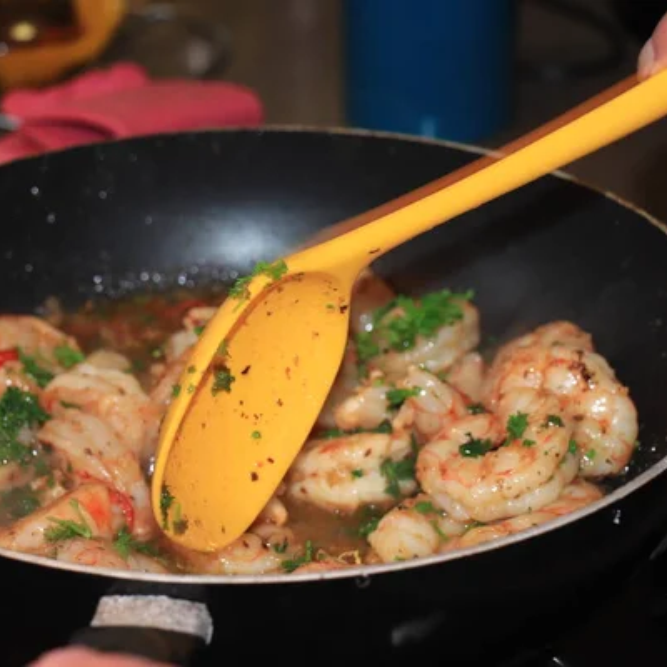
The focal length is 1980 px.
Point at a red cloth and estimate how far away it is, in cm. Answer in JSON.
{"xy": [117, 110], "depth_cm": 74.5}
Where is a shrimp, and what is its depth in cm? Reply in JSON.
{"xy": [529, 519], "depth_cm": 56.6}
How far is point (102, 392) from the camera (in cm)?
63.6
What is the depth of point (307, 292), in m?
0.60
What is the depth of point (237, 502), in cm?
58.9
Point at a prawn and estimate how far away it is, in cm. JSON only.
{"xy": [504, 464], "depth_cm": 58.7}
